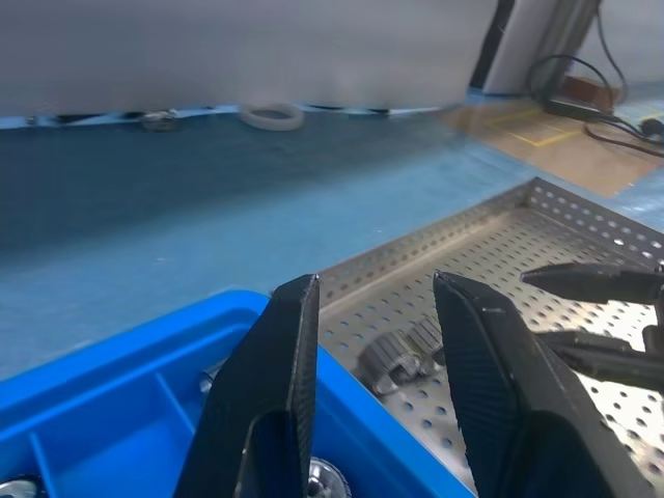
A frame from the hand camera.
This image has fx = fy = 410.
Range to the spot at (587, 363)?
Roughly 22 cm.
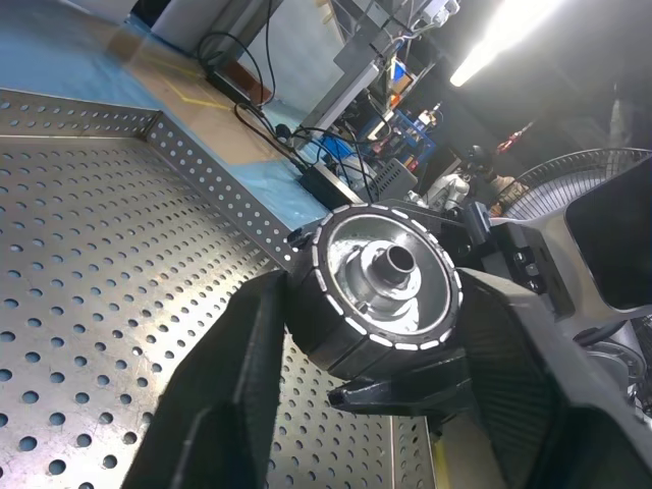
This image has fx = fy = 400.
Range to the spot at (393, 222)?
Roughly 12 cm.
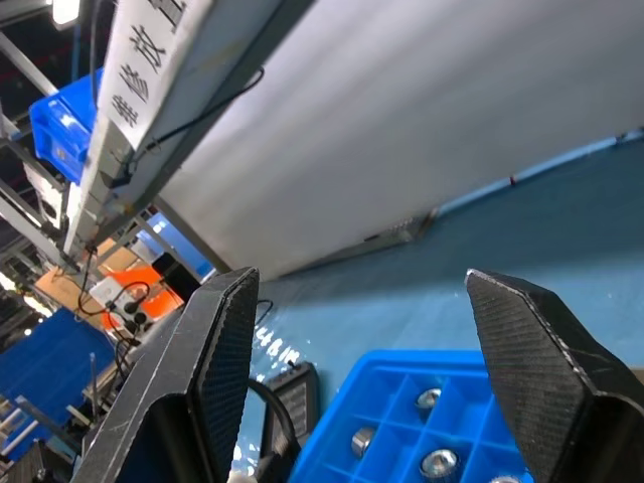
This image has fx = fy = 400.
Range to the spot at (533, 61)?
Roughly 51 cm.
